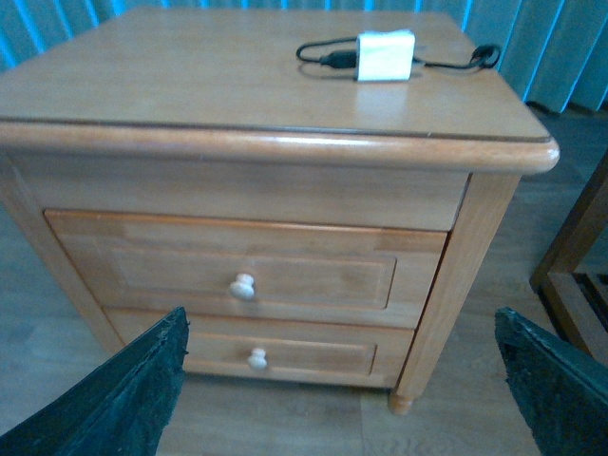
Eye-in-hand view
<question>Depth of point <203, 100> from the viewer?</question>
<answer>12.3 inches.</answer>
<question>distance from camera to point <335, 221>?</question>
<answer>13.1 inches.</answer>
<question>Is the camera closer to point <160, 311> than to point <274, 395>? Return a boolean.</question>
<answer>True</answer>
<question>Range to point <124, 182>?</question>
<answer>12.7 inches.</answer>
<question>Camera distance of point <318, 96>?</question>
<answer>12.5 inches.</answer>
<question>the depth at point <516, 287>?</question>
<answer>32.7 inches.</answer>
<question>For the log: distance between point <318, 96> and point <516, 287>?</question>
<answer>28.5 inches.</answer>
